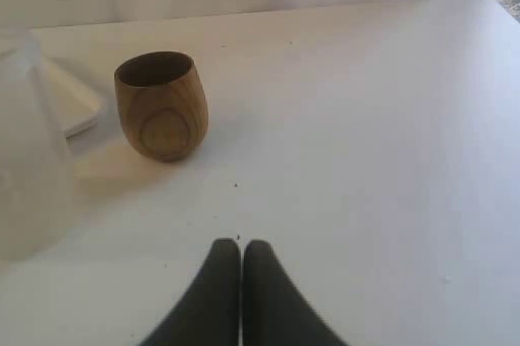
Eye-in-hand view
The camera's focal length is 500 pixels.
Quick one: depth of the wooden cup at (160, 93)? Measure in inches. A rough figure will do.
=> 16 inches
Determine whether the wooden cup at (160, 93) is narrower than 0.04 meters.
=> no
